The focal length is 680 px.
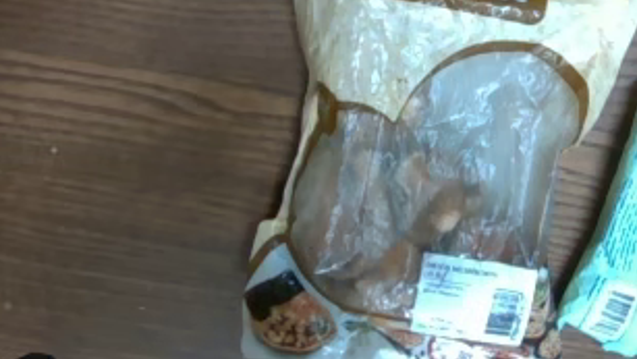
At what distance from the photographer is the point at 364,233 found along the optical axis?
0.285 metres

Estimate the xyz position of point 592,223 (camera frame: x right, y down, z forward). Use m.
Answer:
(0.130, 0.021, 0.308)

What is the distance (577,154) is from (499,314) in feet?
0.278

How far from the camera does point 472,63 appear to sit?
10.63 inches

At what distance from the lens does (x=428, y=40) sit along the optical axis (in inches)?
10.60

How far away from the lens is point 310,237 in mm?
291

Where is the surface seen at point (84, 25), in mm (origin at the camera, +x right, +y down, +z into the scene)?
(-104, -69, 313)

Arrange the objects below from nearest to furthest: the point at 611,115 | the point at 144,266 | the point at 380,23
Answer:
the point at 380,23, the point at 611,115, the point at 144,266

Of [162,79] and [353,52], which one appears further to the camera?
[162,79]

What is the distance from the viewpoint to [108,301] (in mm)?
334

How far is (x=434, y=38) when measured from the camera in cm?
26.9

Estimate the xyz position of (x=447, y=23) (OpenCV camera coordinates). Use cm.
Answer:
(5.3, -6.3, 26.8)

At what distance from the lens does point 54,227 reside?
330 millimetres

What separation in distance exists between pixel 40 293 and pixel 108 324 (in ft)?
0.114

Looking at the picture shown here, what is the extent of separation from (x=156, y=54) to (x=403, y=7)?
4.58 inches

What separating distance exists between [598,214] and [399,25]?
13.3 centimetres

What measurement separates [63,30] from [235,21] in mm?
77

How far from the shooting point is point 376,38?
27.0 centimetres

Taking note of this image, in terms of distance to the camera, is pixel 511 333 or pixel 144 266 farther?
pixel 144 266

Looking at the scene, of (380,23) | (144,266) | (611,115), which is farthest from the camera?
(144,266)

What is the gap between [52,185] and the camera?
0.327 meters

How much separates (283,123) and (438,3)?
0.299ft

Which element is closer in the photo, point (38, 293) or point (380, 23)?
point (380, 23)
